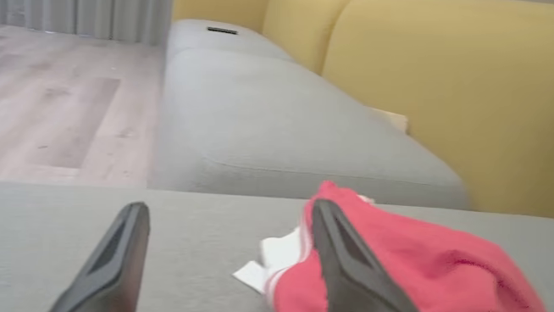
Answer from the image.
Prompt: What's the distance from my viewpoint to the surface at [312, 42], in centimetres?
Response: Roughly 189.5 cm

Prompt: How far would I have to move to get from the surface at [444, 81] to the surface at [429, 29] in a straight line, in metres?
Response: Roughly 0.180 m

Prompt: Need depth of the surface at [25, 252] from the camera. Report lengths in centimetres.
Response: Roughly 31.0 cm

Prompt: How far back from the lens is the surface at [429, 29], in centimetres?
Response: Roughly 112.8 cm

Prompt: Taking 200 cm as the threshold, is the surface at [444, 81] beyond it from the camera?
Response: No

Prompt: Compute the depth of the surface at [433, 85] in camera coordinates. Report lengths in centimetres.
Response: Roughly 106.5 cm

